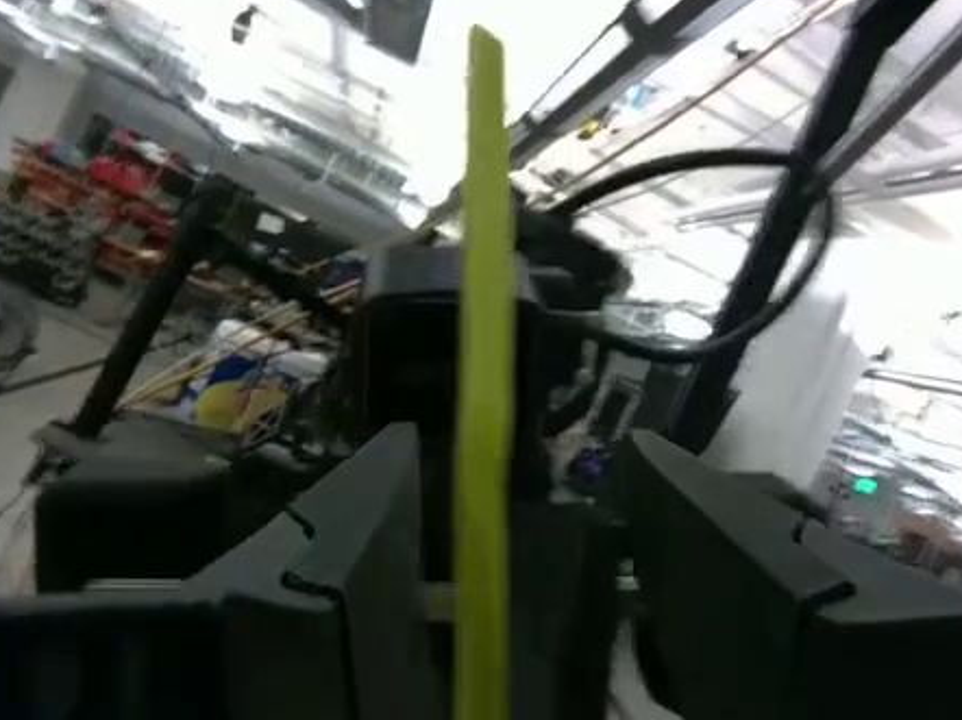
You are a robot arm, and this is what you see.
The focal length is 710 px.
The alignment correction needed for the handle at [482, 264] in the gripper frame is 0.008 m to the left and 0.029 m up.
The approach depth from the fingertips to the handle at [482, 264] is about 0.009 m.
